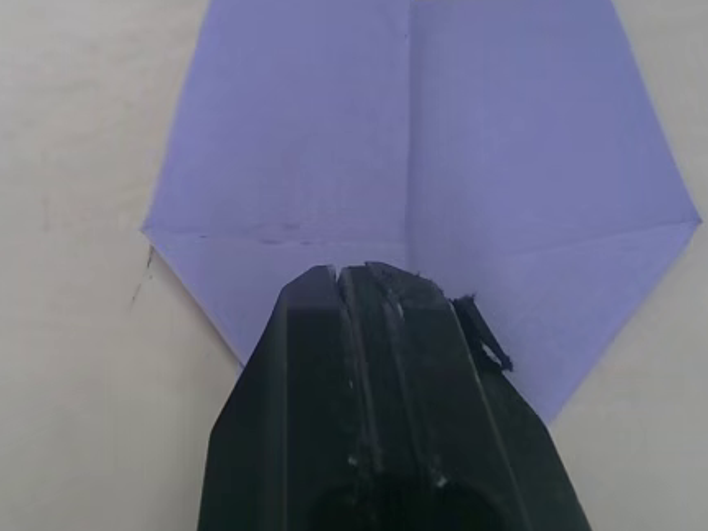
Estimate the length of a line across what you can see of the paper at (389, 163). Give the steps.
Physical span ~ 9.1 cm
Edge pixels: (175, 118), (693, 228)
Span in pixels = sqrt((693 - 175)**2 + (228 - 118)**2) = 530 px
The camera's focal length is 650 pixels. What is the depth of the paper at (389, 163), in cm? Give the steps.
Depth = focal length * physical span / span in pixels = 650 * 9.1 / 530 = 11.2 cm
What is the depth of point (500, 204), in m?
0.11
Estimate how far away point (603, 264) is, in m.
0.10
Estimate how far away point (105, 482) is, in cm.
9.5
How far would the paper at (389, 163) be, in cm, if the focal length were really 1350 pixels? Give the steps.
Depth = focal length * physical span / span in pixels = 1350 * 9.1 / 530 = 23.2 cm
